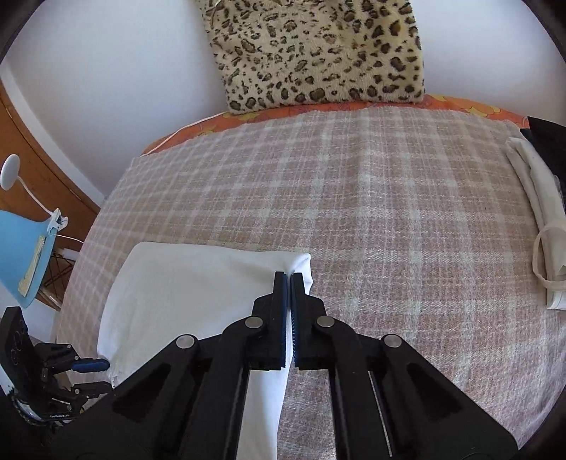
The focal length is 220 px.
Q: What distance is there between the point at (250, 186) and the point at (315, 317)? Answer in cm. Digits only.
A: 19.0
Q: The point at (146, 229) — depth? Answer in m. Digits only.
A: 0.279
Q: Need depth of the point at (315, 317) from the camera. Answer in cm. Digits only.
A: 8.1
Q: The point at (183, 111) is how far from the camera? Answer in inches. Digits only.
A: 20.0
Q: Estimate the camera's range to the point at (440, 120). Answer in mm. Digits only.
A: 214
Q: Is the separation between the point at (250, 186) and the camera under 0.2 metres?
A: nope
